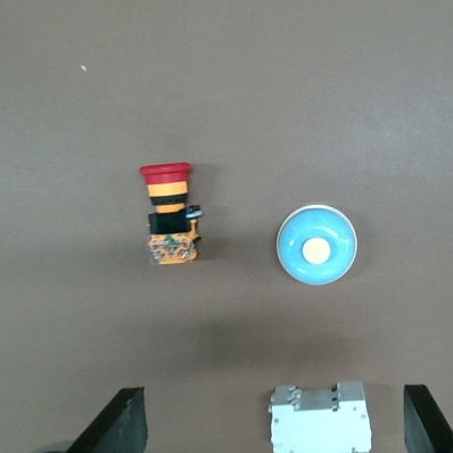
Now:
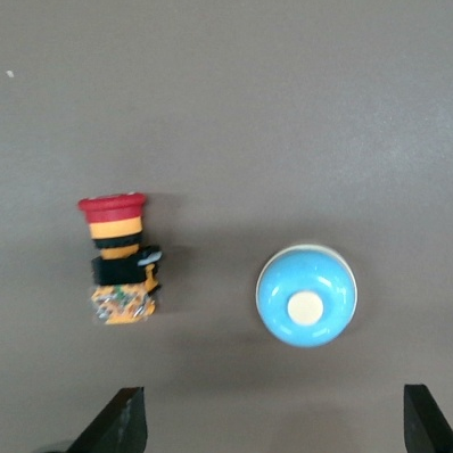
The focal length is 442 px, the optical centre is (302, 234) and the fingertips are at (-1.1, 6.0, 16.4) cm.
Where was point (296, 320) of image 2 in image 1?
[308, 261]
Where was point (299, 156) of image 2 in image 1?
[312, 135]
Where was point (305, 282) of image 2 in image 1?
[316, 232]
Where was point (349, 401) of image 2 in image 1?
[350, 331]
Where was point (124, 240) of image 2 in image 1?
[175, 199]
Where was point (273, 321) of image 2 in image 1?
[290, 263]
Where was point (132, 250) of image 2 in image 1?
[180, 207]
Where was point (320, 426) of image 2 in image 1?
[326, 352]
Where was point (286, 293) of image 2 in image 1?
[301, 240]
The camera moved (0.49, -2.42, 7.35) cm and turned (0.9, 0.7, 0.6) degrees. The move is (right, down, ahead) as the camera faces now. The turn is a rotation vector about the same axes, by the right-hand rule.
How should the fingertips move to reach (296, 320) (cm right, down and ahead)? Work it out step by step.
Same point in image 1: (308, 261)
Lens distortion: small
Corrected for the turn = (308, 261) rotated by (-0.9, -0.7, -0.6) degrees = (303, 268)
Disparity in y = 268 - 320 = -52 px
Pixels from centre = 268 - 234 = 34 px
Depth = (focal length * move down - pixels from centre * move ahead) / disparity = (442 * (-2.42) - 34 * 7.35) / (-52) = (-1069.64 - 249.9) / (-52) = -1319.54 / (-52) = 25.4 cm
Right of the camera = (x - centre x) * depth / focal length = (296 - 302) * 25.4 / 442 = -0.3 cm
Down from the camera = (y - centre y) * depth / focal length = (320 - 234) * 25.4 / 442 = 4.9 cm
Offset = (right, down, depth) - fingertips = (-0.3, 4.9, 25.4) - (-1.1, 6.0, 16.4) = (0.8, -1.1, 9.0) cm
Would closing now pinch that exact spot? no
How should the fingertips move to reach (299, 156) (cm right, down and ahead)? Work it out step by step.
Same point in image 1: (312, 135)
Lens distortion: small
Corrected for the turn = (312, 135) rotated by (-0.9, -0.7, -0.6) degrees = (306, 142)
Disparity in y = 142 - 156 = -14 px
Pixels from centre = 142 - 234 = -92 px
Depth = (focal length * move down - pixels from centre * move ahead) / disparity = (442 * (-2.42) - (-92) * 7.35) / (-14) = (-1069.64 - (-676.2)) / (-14) = -393.44 / (-14) = 28.1 cm
Right of the camera = (x - centre x) * depth / focal length = (299 - 302) * 28.1 / 442 = -0.2 cm
Down from the camera = (y - centre y) * depth / focal length = (156 - 234) * 28.1 / 442 = -5.0 cm
Offset = (right, down, depth) - fingertips = (-0.2, -5.0, 28.1) - (-1.1, 6.0, 16.4) = (0.9, -11.0, 11.7) cm
Would closing now pinch that exact spot? no
